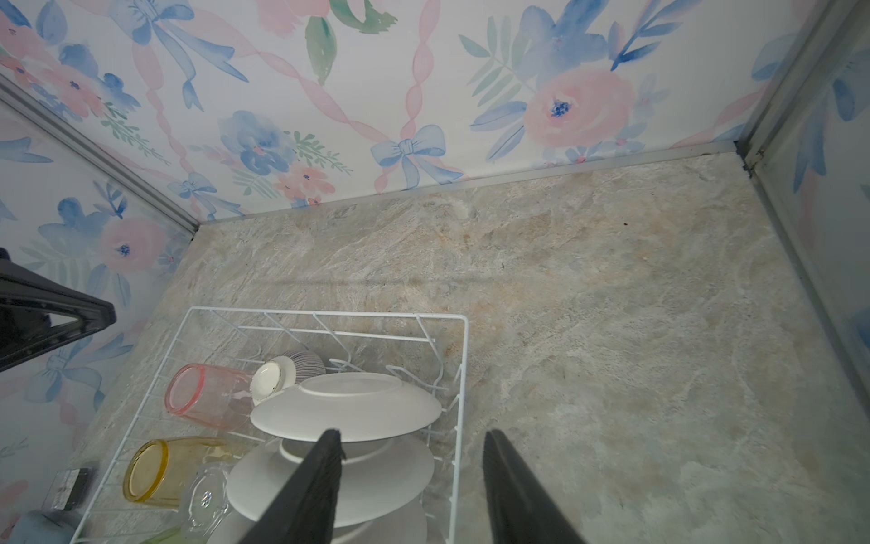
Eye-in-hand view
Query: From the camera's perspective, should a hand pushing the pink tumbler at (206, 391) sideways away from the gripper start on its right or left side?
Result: right
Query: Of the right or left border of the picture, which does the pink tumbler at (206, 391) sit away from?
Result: right
